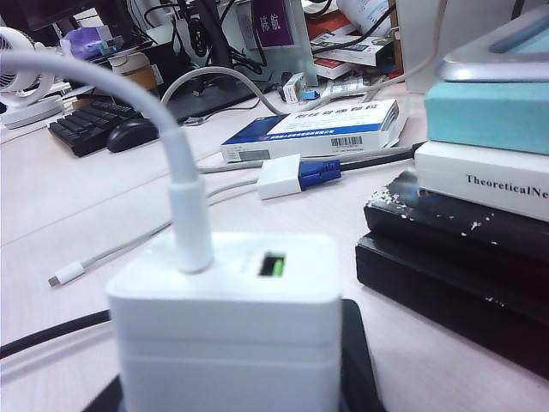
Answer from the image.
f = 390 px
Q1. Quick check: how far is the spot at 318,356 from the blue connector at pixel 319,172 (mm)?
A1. Straight line: 288 mm.

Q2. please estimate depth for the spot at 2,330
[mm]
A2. Its depth is about 280 mm.

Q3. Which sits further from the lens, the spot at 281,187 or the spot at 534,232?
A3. The spot at 281,187 is deeper.

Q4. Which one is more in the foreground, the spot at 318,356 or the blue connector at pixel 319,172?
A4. The spot at 318,356, by the look of it.

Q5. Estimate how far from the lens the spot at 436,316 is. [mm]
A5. Estimated at 185 mm.

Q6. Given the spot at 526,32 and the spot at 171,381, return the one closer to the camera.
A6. It looks like the spot at 171,381 is nearer.

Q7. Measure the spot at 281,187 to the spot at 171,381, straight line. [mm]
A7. It comes to 282 mm.

